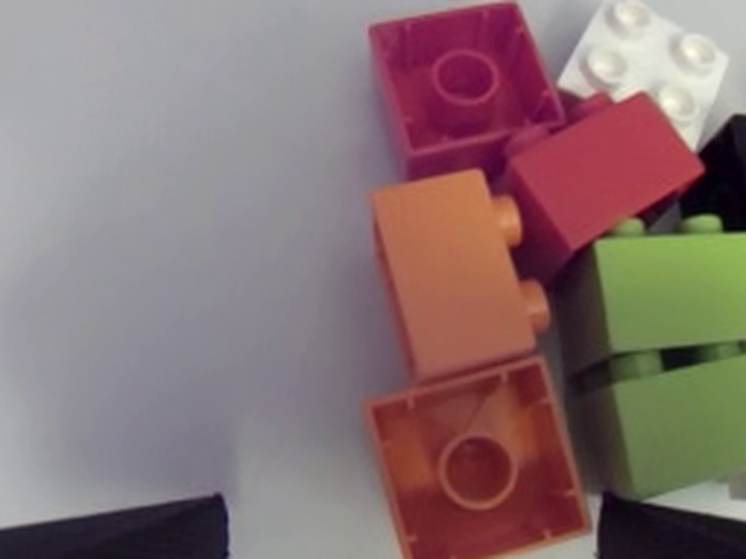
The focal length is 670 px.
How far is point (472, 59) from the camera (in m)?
0.123
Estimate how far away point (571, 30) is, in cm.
14.9
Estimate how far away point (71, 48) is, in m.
0.146
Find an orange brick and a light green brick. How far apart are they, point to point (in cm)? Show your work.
Orange brick: pixel (478, 469), depth ≈ 11.1 cm
Light green brick: pixel (691, 422), depth ≈ 10.1 cm
Gap in the image plane ≈ 3.5 cm
Depth gap = 11.1 - 10.1 = 1.0 cm
Distance = √(gap in the image plane² + depth gap²) = √(3.5² + 1.0²) = 3.6 cm
